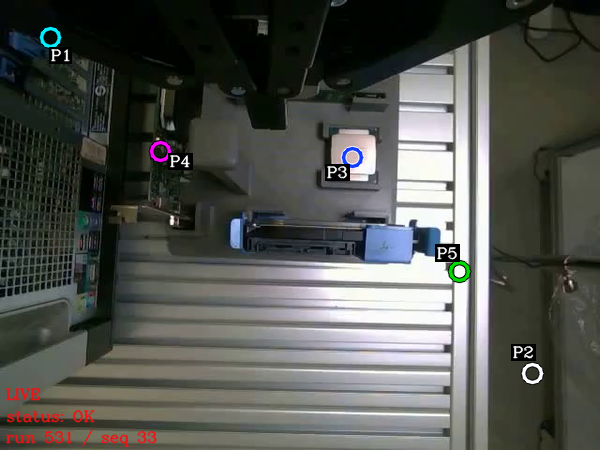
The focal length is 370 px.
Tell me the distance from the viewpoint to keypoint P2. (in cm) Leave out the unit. 115.7
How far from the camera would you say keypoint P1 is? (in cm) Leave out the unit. 8.6
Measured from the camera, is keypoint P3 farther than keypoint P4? Yes.
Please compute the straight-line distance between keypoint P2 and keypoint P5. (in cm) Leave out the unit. 107.4
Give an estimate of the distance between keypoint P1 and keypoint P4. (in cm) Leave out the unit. 20.8
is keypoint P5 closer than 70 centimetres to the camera Yes.
